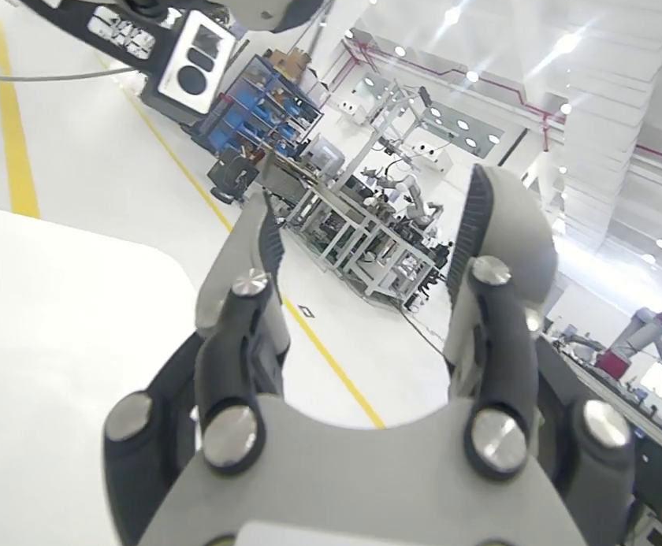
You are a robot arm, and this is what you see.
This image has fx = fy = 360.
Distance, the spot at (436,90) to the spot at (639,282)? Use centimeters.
493.3 centimeters
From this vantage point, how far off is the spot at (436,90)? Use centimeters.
589.7 centimeters
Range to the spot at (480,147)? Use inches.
240.2 inches
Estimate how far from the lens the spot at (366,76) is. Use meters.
5.831 meters
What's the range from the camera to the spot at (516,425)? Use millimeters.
62 millimeters
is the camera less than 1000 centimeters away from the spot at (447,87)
yep
